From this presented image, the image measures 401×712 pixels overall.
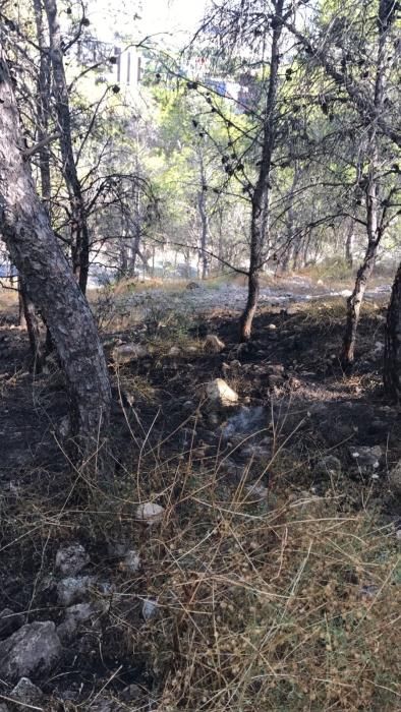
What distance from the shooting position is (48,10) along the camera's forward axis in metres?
5.64

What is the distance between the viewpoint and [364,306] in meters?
7.82

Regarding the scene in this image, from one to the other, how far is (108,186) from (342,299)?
14.4 ft

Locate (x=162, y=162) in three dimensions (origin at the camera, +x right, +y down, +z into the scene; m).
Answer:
(-1.73, -8.80, 25.06)

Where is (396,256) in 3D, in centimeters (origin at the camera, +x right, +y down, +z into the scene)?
(765, -387, 2156)

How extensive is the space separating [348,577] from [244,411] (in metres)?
2.56

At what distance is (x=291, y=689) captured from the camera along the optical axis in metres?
1.91

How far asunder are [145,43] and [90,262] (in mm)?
2064

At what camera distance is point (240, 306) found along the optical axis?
9430 millimetres

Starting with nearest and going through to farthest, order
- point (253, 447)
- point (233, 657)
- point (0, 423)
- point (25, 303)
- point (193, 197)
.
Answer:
1. point (233, 657)
2. point (253, 447)
3. point (0, 423)
4. point (25, 303)
5. point (193, 197)

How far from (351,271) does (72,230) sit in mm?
9639

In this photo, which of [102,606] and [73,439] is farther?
[73,439]

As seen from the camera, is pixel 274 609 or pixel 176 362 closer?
pixel 274 609

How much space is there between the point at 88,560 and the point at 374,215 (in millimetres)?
4031

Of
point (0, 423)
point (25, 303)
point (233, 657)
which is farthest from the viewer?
point (25, 303)

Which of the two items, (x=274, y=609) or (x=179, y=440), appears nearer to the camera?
(x=274, y=609)

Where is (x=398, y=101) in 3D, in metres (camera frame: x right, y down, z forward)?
(1.55, -2.00, 4.33)

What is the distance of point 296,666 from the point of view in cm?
188

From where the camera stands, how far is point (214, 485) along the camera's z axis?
107 inches

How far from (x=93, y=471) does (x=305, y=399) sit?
228cm

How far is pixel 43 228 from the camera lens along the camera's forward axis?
9.98 ft

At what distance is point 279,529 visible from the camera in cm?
239

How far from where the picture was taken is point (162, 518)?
8.63 ft
